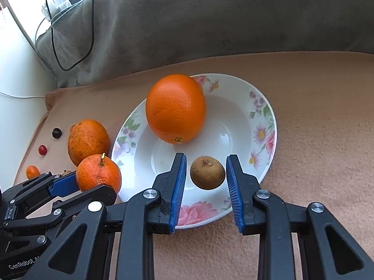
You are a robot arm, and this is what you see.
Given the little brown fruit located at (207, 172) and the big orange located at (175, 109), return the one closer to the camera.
The little brown fruit is closer to the camera.

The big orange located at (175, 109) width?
Best guess: 6.3 centimetres.

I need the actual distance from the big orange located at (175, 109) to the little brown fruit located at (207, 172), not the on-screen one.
I get 7.6 centimetres.

